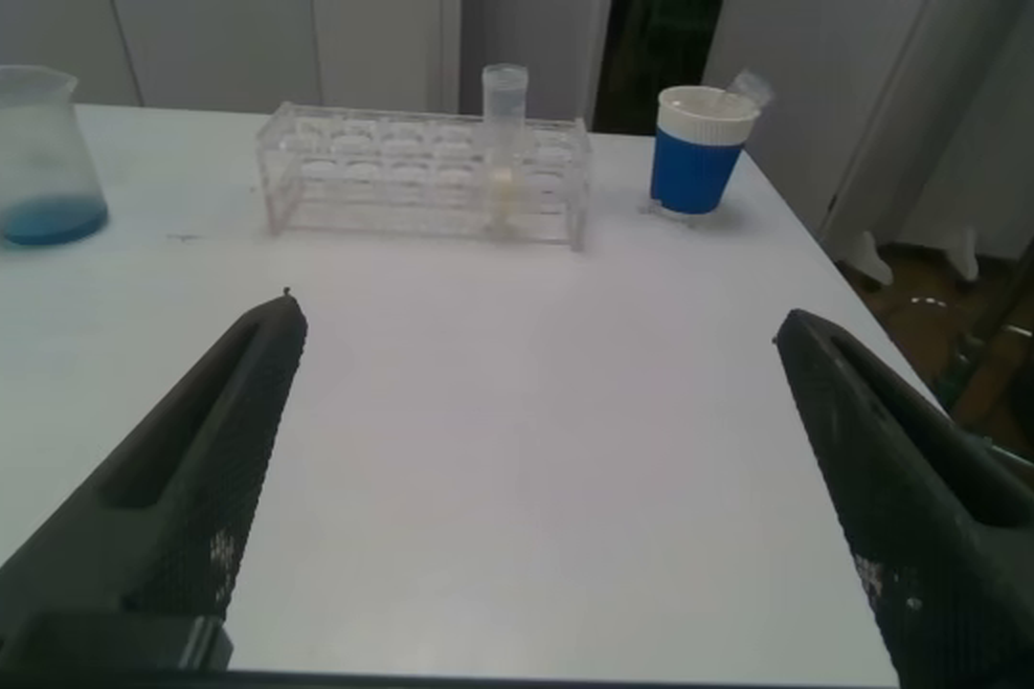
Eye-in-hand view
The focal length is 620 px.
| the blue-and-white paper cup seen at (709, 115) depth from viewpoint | 49.7 cm. |
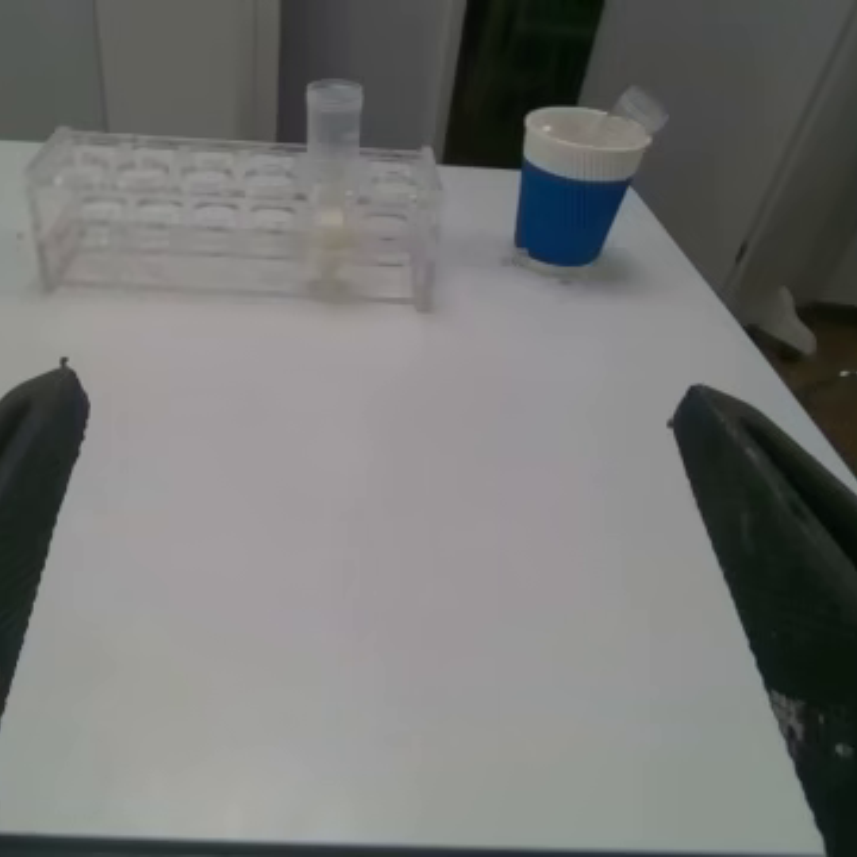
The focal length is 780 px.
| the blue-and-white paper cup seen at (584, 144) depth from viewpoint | 49.9 cm. |
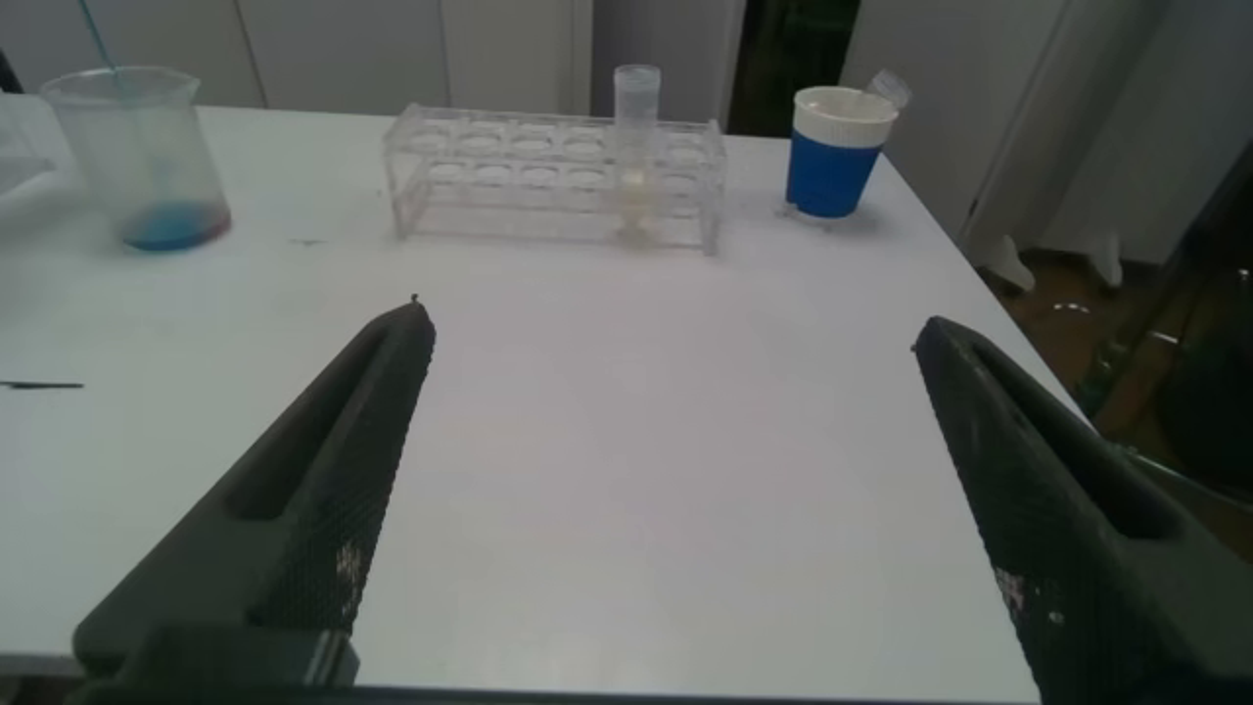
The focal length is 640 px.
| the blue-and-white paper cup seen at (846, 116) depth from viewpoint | 49.7 cm. |
